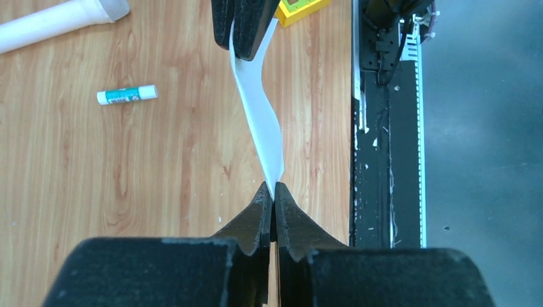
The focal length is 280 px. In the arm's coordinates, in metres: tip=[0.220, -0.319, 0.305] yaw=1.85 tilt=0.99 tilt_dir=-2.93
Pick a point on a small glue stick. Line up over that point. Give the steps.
Small glue stick: at (132, 94)
Where the gripper would land: (256, 185)
Offset right in the picture ≈ -0.185 m
Offset up in the picture ≈ 0.132 m
Picture right, in the arm's axes = (cos(yaw), sin(yaw)) = (cos(1.85), sin(1.85)) = (-0.276, 0.961)
Picture up, in the arm's axes = (-sin(yaw), cos(yaw)) = (-0.961, -0.276)
Move = offset right · picture right + offset up · picture up = -0.185 · (-0.276, 0.961) + 0.132 · (-0.961, -0.276) = (-0.076, -0.214) m
Target = tip + move = (0.220, -0.319) + (-0.076, -0.214) = (0.144, -0.533) m
Distance to move = √((-0.076)² + (-0.214)²) = 0.227 m
Lined up before the move (within 0.02 m)? 0.227 ≥ 0.02, so no
